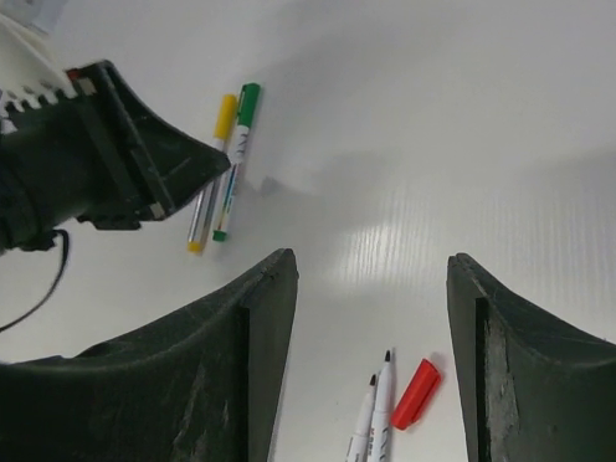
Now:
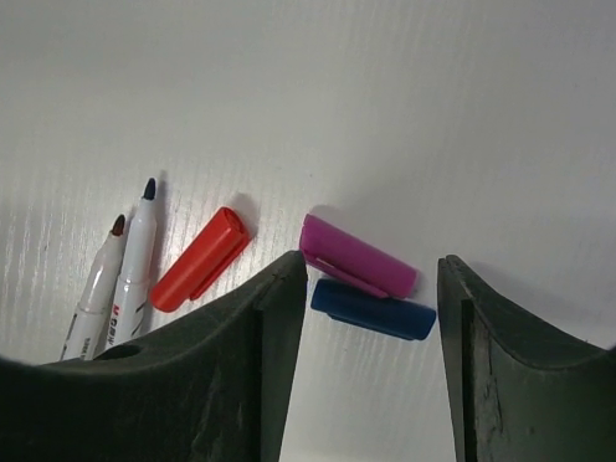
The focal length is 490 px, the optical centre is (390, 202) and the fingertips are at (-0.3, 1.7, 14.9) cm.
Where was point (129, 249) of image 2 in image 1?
[378, 392]
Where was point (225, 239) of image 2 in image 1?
[427, 376]
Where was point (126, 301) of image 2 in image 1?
[377, 424]
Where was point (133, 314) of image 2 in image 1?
[381, 433]
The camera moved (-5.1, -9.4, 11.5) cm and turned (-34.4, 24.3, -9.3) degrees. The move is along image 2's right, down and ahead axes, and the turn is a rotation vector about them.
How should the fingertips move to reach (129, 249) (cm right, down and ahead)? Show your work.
In image 1: (378, 392)
Lens distortion: small
With the camera's turn undone = (378, 392) rotated by (34.4, -24.3, 9.3) degrees = (145, 64)
Parallax in y = 64 - 249 = -185 px
Pixels from centre = 64 - 202 = -138 px
Depth = (focal length * move down - pixels from centre * move ahead) / parallax = (490 * (-9.4) - (-138) * 11.5) / (-185) = (-4606 - (-1587)) / (-185) = -3019 / (-185) = 16.3 cm
Right of the camera = (x - centre x) * depth / focal length = (129 - 390) * 16.3 / 490 = -8.7 cm
Down from the camera = (y - centre y) * depth / focal length = (249 - 202) * 16.3 / 490 = 1.6 cm
From the fingertips = (right, down, depth) - fingertips = (-8.7, 1.6, 16.3) - (-0.3, 1.7, 14.9) = (-8.4, -0.1, 1.4) cm
Would the fingertips close on that exact spot? no
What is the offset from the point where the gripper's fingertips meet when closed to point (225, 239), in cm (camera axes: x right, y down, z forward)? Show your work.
In image 1: (427, 376)
Lens distortion: small
With the camera's turn undone = (427, 376) rotated by (34.4, -24.3, 9.3) degrees = (203, 55)
Parallax in y = 55 - 239 = -184 px
Pixels from centre = 55 - 202 = -147 px
Depth = (focal length * move down - pixels from centre * move ahead) / parallax = (490 * (-9.4) - (-147) * 11.5) / (-184) = (-4606 - (-1690.5)) / (-184) = -2915.5 / (-184) = 15.8 cm
Right of the camera = (x - centre x) * depth / focal length = (225 - 390) * 15.8 / 490 = -5.3 cm
Down from the camera = (y - centre y) * depth / focal length = (239 - 202) * 15.8 / 490 = 1.2 cm
From the fingertips = (right, down, depth) - fingertips = (-5.3, 1.2, 15.8) - (-0.3, 1.7, 14.9) = (-5.0, -0.5, 0.9) cm
Would the fingertips close on that exact spot? no
